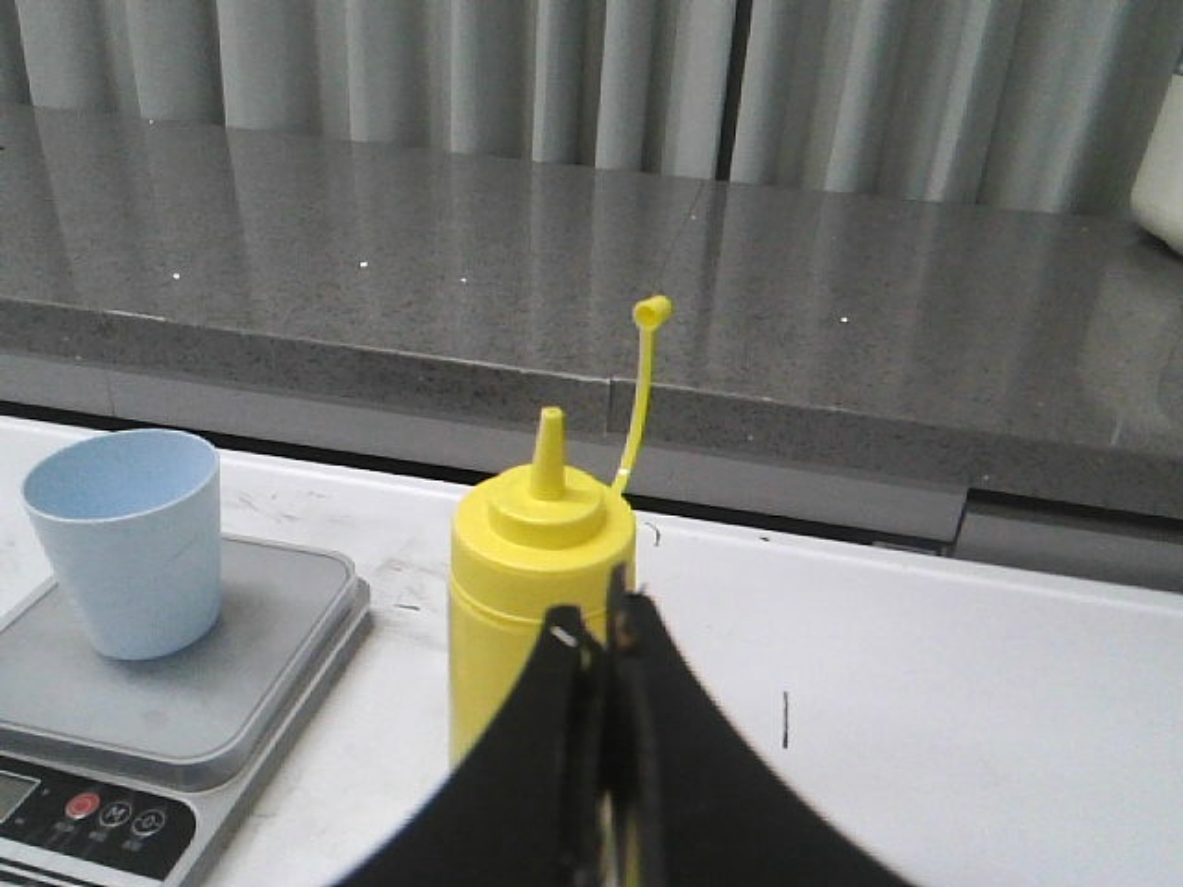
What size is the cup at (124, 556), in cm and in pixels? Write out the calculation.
Actual size ≈ 10.0 cm
Edge pixels: (117, 432), (130, 657)
Apparent size = sqrt((130 - 117)^2 + (657 - 432)^2) = 225 px
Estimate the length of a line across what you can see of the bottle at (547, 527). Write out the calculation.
Actual size ≈ 5.9 cm
Edge pixels: (456, 515), (635, 539)
Apparent size = sqrt((635 - 456)^2 + (539 - 515)^2) = 181 px
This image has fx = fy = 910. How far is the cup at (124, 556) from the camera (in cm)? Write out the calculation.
Depth = focal length * actual size / apparent size = 910 * 10.0 / 225 = 40.4 cm
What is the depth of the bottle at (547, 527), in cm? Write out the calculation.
Depth = focal length * actual size / apparent size = 910 * 5.9 / 181 = 29.7 cm
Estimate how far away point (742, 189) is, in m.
1.05
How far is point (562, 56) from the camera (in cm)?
107.3
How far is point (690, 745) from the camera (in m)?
0.08
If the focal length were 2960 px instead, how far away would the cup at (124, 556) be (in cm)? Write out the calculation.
Depth = focal length * actual size / apparent size = 2960 * 10.0 / 225 = 131.6 cm
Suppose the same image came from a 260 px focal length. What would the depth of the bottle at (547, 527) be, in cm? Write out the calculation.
Depth = focal length * actual size / apparent size = 260 * 5.9 / 181 = 8.5 cm
